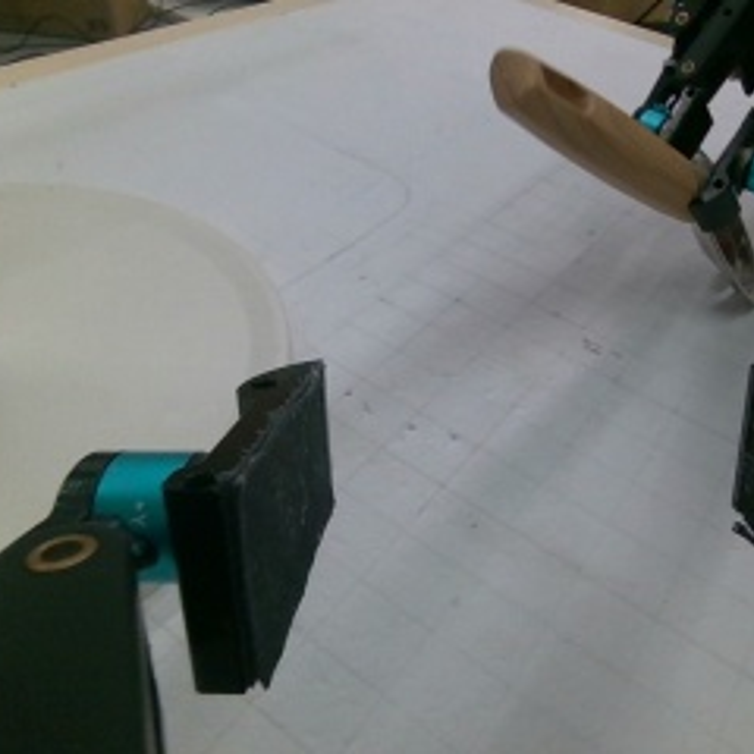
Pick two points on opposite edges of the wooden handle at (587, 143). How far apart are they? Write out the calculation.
Real size ≈ 1.8 cm
Edge pixels: (575, 163), (611, 108)
Size in pixels = √((611 − 575)² + (163 − 108)²) = 66 px
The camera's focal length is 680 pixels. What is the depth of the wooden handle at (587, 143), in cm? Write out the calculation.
Distance = focal length × real size ÷ size in pixels = 680 × 1.8 ÷ 66 = 18.5 cm
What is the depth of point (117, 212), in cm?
26.9
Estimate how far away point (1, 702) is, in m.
0.048
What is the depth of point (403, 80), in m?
0.432
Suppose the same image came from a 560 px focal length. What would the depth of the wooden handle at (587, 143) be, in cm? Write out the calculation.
Distance = focal length × real size ÷ size in pixels = 560 × 1.8 ÷ 66 = 15.3 cm
